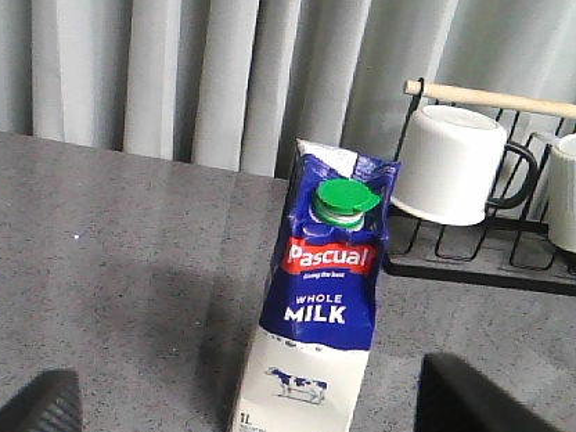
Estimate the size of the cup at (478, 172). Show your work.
True size ≈ 13.1 cm
Edges: (401, 153), (534, 186)
Size in the image = √((534 - 401)² + (186 - 153)²) = 137 px
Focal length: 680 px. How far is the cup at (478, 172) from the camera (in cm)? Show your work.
Depth = focal length · true size / size in the image = 680 · 13.1 / 137 = 65.0 cm
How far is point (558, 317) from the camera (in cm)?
66.2
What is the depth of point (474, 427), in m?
0.09
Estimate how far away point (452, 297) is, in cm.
66.1
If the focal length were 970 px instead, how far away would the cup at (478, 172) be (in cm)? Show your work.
Depth = focal length · true size / size in the image = 970 · 13.1 / 137 = 92.8 cm
